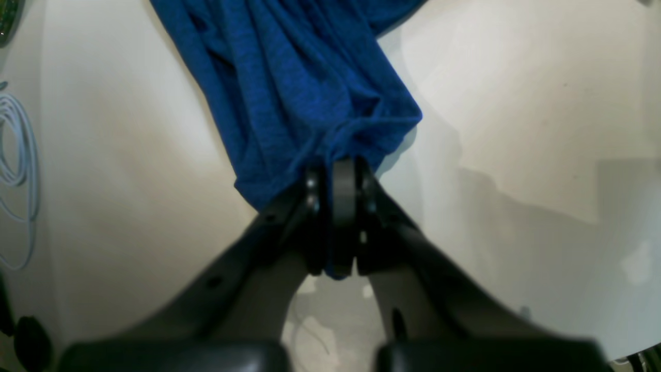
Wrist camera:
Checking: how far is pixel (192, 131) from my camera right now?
roughly 21.1 cm
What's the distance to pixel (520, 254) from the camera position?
roughly 14.4 cm
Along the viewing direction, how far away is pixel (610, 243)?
roughly 13.1 cm
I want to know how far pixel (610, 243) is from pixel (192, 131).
roughly 26.1 cm
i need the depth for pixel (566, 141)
roughly 12.8 cm
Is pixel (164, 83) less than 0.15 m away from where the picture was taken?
no
